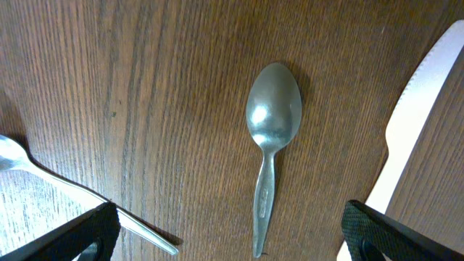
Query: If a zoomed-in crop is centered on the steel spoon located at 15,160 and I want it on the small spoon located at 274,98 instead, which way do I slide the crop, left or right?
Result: right
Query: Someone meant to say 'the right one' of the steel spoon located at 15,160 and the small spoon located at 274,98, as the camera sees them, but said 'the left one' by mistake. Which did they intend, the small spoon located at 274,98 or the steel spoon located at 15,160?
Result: the small spoon
